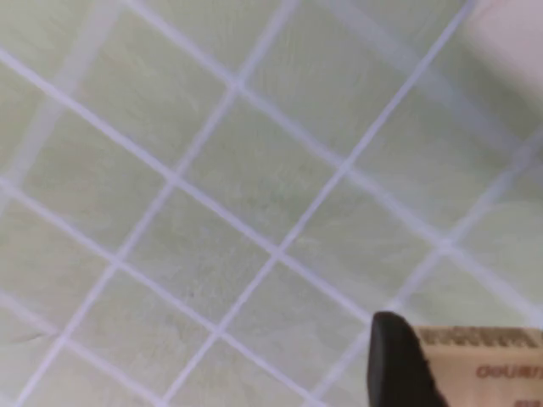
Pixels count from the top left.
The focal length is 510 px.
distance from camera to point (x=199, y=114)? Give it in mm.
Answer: 189
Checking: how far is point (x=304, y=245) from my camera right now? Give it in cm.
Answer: 20.1
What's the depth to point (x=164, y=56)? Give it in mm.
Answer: 184
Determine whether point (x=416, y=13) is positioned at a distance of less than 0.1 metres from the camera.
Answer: No.
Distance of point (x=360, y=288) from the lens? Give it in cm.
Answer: 20.5
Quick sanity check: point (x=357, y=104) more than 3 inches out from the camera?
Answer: Yes.
